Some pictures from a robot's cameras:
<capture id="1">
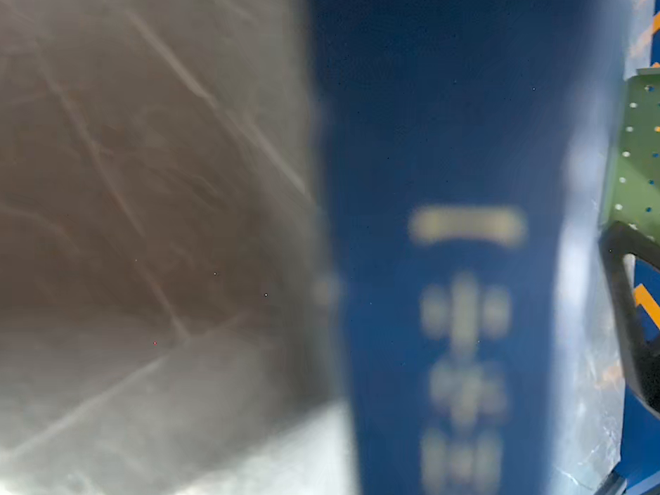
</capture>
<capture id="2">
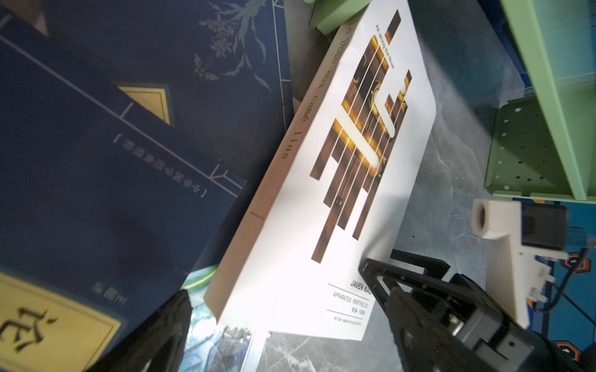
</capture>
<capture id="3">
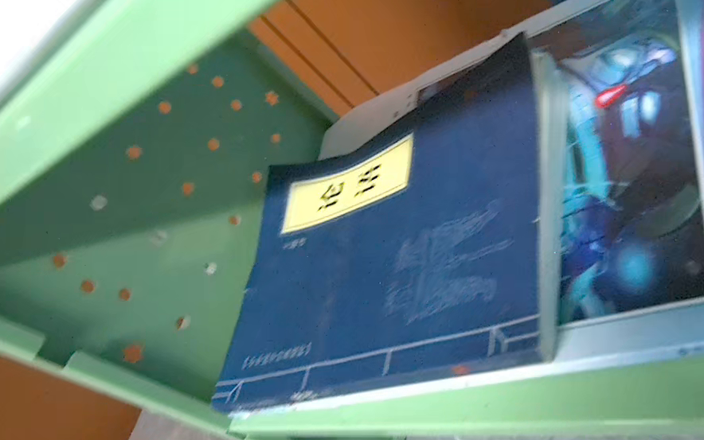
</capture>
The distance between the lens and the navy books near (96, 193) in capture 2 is 99 millimeters.
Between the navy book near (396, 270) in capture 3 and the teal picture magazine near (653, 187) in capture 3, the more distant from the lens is the navy book.
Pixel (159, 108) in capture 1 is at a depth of 144 millimeters.
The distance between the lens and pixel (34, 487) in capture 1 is 141 millimeters.
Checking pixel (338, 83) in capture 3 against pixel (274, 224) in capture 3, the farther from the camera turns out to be pixel (338, 83) in capture 3.
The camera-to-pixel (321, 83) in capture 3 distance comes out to 575 millimeters.
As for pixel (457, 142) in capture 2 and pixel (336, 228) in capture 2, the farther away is pixel (457, 142) in capture 2.
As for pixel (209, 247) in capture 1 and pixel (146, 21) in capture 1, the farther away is pixel (209, 247) in capture 1.
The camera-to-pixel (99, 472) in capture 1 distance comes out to 150 millimeters.
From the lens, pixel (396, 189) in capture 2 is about 221 millimeters away.
